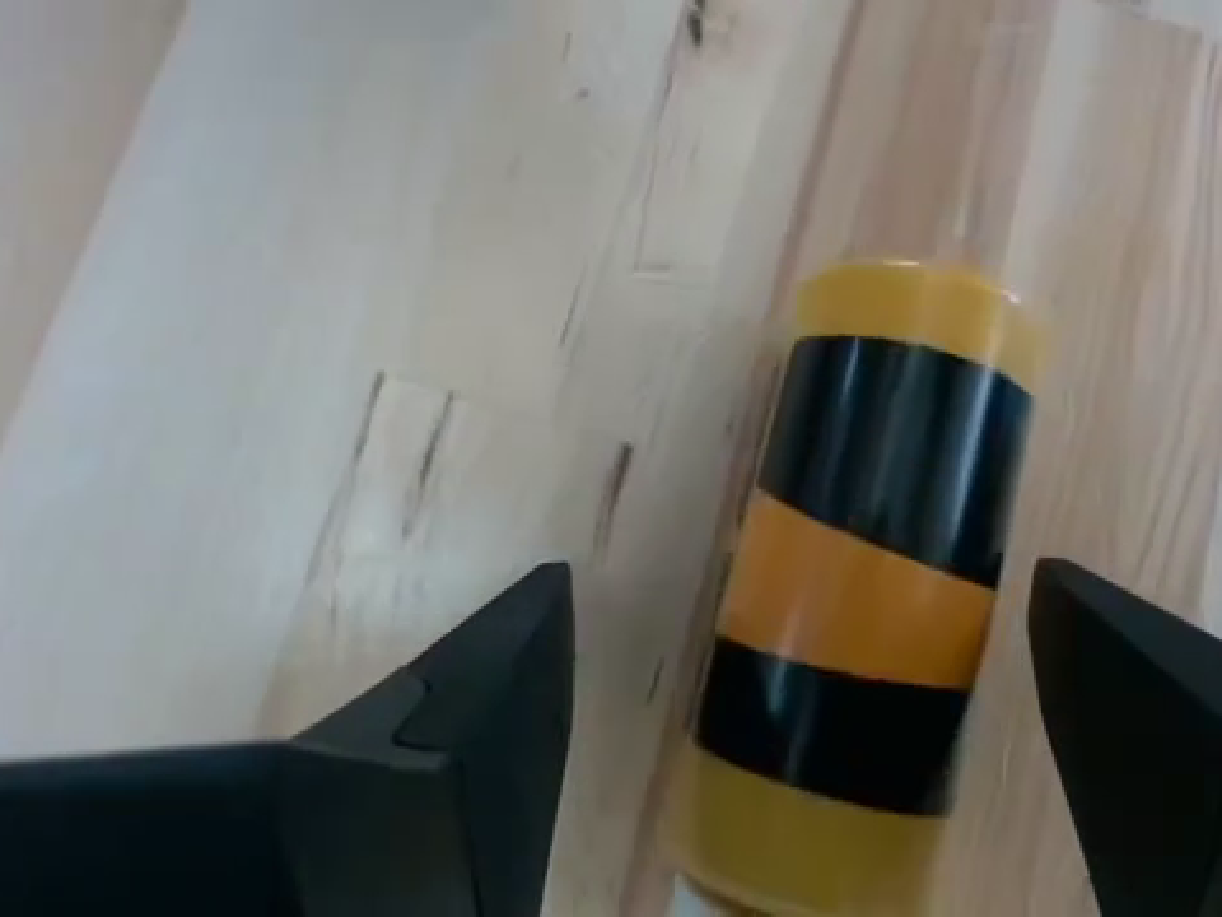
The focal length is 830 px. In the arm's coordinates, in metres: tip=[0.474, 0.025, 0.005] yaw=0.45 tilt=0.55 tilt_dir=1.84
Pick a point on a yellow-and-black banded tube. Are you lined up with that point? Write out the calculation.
Yellow-and-black banded tube: at (813, 765)
Going straight down, the gripper lands at: (797, 610)
Offset right in the picture ~ -0.002 m
Offset up in the picture ~ -0.017 m
Picture right, in the arm's axes = (cos(yaw), sin(yaw)) = (cos(0.45), sin(0.45)) = (0.900, 0.435)
Picture up, in the arm's axes = (-sin(yaw), cos(yaw)) = (-0.435, 0.900)
Move = offset right * picture right + offset up * picture up = -0.002 * (0.900, 0.435) + (-0.017) * (-0.435, 0.900) = (0.006, -0.016) m
Target = tip + move = (0.474, 0.025) + (0.006, -0.016) = (0.480, 0.009) m
Distance to move = sqrt(0.006**2 + (-0.016)**2) = 0.017 m
Lined up (within 0.02 m)? 0.017 < 0.02, so yes
